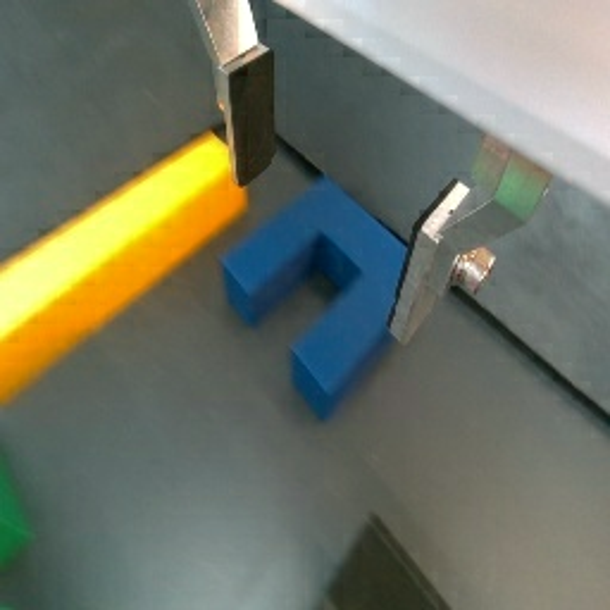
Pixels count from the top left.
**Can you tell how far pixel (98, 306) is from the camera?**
24.8 cm

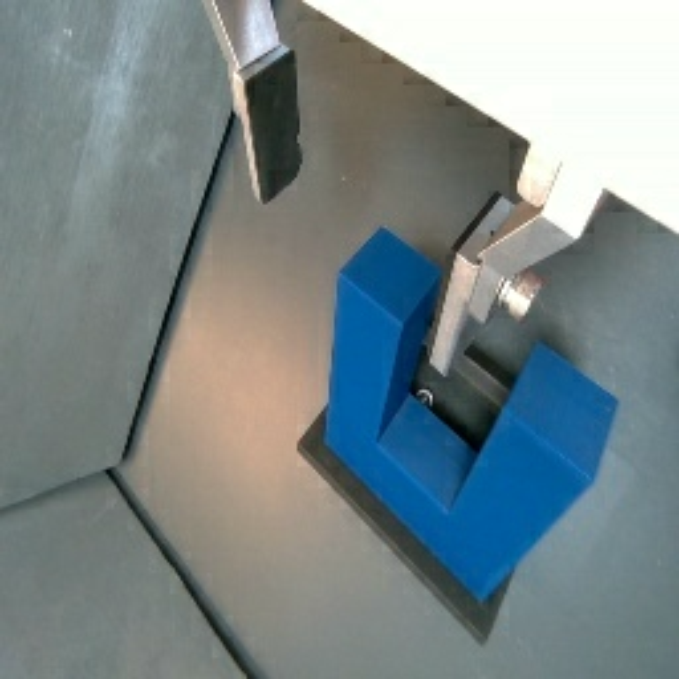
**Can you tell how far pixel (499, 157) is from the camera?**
22.1 cm

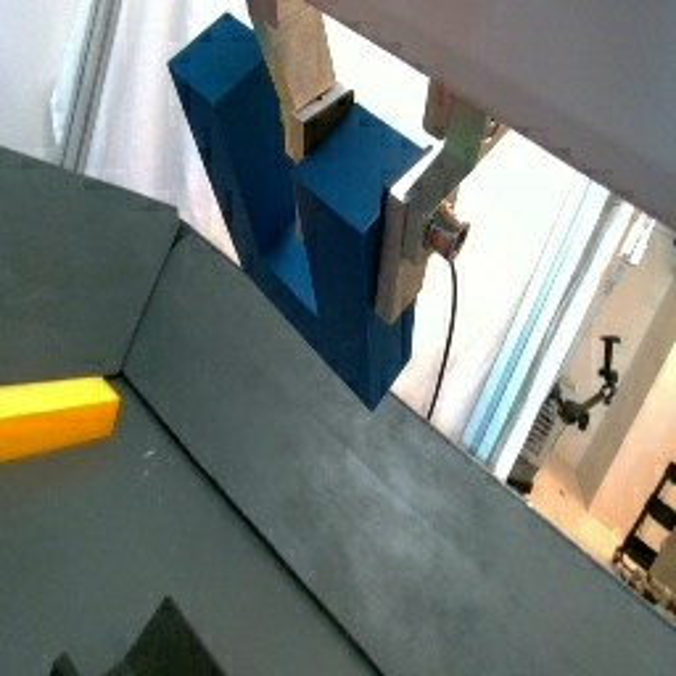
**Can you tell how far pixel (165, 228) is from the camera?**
64.8 cm

